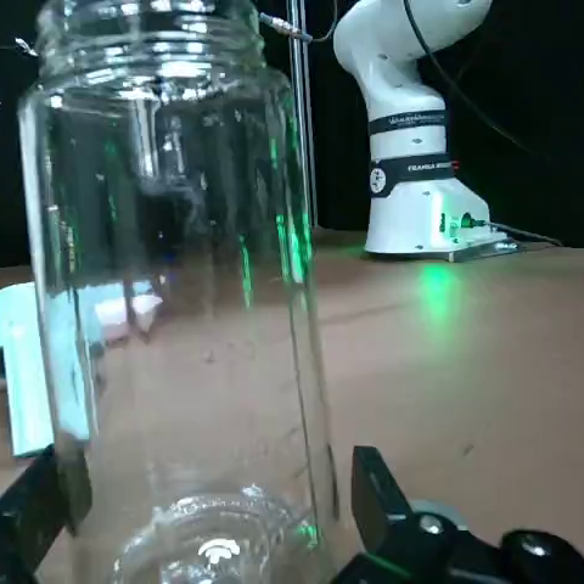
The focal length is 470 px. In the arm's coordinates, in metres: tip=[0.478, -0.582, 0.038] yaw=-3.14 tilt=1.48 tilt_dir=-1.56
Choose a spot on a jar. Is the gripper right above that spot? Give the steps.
Jar: at (168, 207)
Going straight down, the gripper lands at: (231, 556)
Gap right in the image ≈ 0.002 m
Gap up in the image ≈ -0.035 m (measured parallel to the ground, though from here the point appears above the landing spot)
Image right, in the arm's axes = (cos(yaw), sin(yaw)) = (cos(-3.14), sin(-3.14)) = (-1.000, -0.002)
Image up, in the arm's axes = (-sin(yaw), cos(yaw)) = (0.002, -1.000)
Move = gap right × image right + gap up × image up = 0.002 × (-1.000, -0.002) + (-0.035) × (0.002, -1.000) = (-0.002, 0.035) m
New position = tip + move = (0.478, -0.582) + (-0.002, 0.035) = (0.476, -0.547) m
Distance to move = √((-0.002)² + 0.035²) = 0.035 m
Lined up (within 0.02 m)? 0.035 ≥ 0.02, so no
